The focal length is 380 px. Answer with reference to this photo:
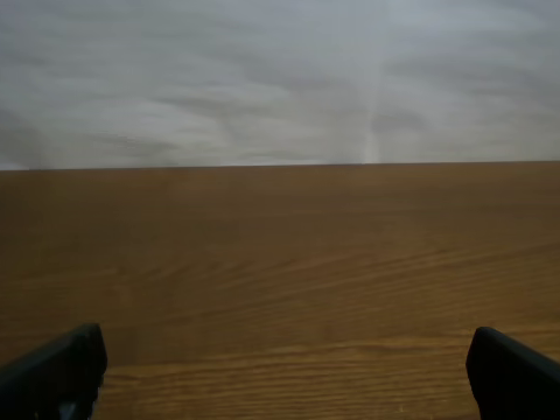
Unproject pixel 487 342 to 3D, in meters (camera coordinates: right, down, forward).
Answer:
(0.048, 0.030, 0.086)

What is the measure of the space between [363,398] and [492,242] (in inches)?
11.96

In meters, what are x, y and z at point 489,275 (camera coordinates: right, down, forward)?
(0.232, 0.073, 0.414)

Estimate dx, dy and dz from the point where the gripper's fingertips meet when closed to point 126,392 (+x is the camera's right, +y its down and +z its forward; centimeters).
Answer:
(-11.2, 9.7, 17.7)

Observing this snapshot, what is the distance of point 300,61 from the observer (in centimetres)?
57.7

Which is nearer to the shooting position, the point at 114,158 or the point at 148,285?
the point at 148,285

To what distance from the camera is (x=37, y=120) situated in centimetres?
56.2

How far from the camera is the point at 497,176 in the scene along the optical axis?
0.662m

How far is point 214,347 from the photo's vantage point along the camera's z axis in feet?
1.027

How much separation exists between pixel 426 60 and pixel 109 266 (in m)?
0.552

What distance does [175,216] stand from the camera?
1.624 feet

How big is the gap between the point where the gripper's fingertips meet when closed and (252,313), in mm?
261

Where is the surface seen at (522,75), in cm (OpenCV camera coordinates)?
(41.4, -23.0, 63.9)

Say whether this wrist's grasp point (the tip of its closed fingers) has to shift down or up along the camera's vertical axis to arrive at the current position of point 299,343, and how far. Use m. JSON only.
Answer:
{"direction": "down", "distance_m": 0.078}

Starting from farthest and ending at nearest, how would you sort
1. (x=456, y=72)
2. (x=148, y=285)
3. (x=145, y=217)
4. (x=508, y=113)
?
(x=508, y=113) > (x=456, y=72) > (x=145, y=217) > (x=148, y=285)

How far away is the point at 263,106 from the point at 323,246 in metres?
0.273

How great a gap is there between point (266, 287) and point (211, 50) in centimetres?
36.4

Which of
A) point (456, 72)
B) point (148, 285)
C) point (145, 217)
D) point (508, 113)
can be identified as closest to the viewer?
point (148, 285)

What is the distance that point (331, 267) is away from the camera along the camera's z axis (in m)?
0.414

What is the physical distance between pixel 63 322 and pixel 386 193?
454 mm

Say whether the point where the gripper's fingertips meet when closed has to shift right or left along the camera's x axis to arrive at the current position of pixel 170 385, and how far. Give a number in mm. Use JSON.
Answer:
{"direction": "left", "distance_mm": 82}

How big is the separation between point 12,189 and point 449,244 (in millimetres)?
599

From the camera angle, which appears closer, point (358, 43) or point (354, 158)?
point (358, 43)

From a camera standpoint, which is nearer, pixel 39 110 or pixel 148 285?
pixel 148 285

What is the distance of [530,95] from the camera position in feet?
2.165

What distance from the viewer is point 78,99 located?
0.557m

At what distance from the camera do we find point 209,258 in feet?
1.375
